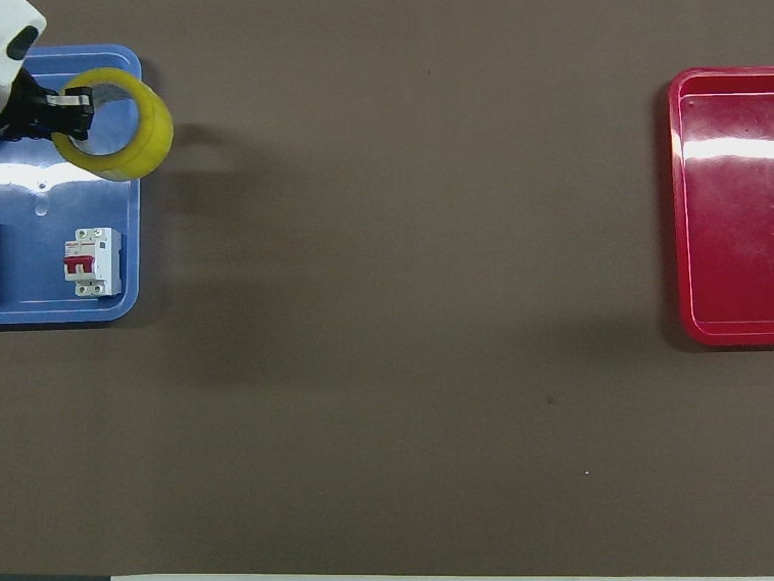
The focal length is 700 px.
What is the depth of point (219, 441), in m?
0.83
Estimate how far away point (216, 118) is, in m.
0.88
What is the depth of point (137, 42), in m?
0.88
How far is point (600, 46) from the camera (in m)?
0.88
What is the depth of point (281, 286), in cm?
84.9
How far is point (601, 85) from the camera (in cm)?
87.9
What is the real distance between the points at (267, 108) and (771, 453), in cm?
73.4
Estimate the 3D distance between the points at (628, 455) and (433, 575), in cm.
26.8
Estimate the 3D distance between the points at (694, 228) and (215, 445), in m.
0.63
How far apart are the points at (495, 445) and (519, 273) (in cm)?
20.7
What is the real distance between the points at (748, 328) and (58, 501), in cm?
83.2
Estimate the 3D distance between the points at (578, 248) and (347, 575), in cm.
47.2
